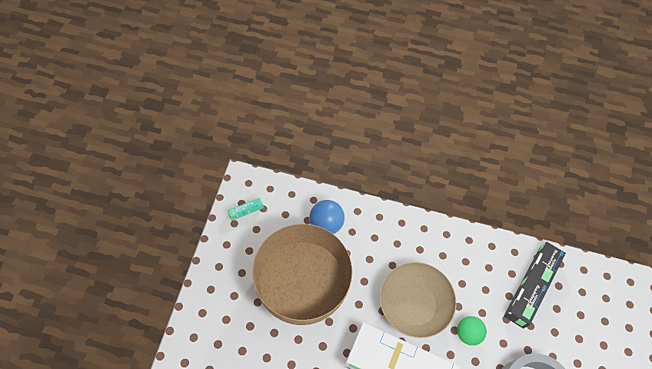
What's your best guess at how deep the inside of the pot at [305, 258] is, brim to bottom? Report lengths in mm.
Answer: 62
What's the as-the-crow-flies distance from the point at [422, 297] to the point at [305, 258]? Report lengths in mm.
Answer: 191
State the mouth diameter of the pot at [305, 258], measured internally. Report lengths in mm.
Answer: 143
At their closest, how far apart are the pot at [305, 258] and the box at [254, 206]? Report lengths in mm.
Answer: 74
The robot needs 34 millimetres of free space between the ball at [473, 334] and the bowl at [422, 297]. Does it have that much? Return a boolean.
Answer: false
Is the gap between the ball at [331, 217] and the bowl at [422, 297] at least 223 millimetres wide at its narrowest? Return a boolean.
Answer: false
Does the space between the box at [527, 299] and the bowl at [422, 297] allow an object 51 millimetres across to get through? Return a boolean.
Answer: true
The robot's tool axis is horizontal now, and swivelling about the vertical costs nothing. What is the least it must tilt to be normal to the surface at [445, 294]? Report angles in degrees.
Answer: 39
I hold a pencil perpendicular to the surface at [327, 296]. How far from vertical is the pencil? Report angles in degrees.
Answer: 0
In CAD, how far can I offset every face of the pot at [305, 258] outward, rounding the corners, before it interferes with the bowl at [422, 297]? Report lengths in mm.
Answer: 47
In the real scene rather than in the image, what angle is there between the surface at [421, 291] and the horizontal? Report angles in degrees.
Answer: 0
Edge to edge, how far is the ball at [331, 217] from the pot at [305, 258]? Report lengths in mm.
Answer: 8
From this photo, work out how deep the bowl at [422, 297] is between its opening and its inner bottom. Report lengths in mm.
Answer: 30
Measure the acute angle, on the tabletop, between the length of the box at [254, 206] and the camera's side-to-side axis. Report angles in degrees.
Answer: 25
